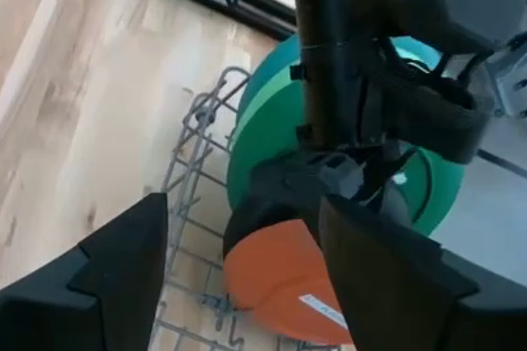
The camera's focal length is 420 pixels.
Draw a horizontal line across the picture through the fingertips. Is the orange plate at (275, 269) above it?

No.

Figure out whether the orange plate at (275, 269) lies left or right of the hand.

Looks like right.

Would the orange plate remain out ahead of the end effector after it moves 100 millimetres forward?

yes

